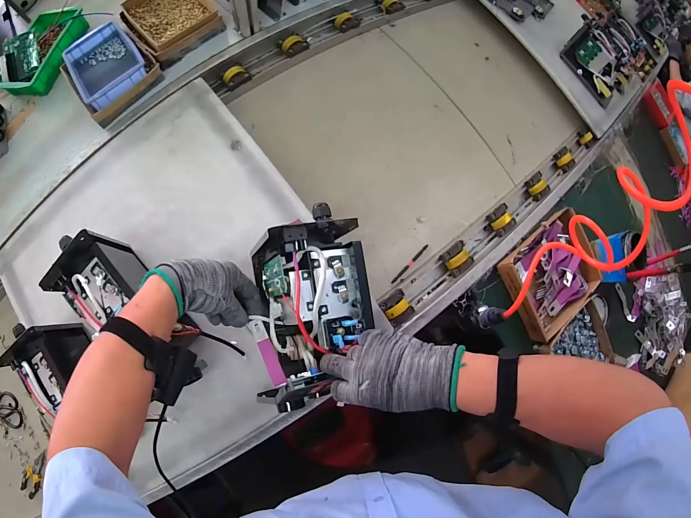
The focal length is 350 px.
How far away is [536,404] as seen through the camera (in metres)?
0.270

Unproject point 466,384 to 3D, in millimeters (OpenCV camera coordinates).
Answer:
(125, 121, 322)

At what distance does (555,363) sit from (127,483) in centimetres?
38.5

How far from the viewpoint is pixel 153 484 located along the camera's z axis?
1.577 ft

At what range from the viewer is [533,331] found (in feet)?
1.932

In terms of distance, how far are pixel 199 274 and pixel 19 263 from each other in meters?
0.502

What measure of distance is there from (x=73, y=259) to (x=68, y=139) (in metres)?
0.362

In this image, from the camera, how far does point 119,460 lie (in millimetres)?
222

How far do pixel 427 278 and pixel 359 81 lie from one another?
1.484 ft

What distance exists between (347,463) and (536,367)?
671mm

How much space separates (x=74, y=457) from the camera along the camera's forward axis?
18.1 centimetres

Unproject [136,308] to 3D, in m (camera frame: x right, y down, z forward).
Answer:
(-0.207, 0.048, 0.305)

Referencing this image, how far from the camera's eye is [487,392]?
1.006 ft

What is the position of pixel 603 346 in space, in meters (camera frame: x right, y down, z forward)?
(0.576, 0.172, 0.600)

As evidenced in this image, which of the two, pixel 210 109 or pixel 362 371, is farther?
pixel 210 109

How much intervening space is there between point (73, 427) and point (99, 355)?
0.072 meters

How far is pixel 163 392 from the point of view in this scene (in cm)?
32.6

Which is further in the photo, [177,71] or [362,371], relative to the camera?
[177,71]

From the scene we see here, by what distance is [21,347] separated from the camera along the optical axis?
36.0cm

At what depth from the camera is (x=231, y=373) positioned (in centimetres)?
53.2
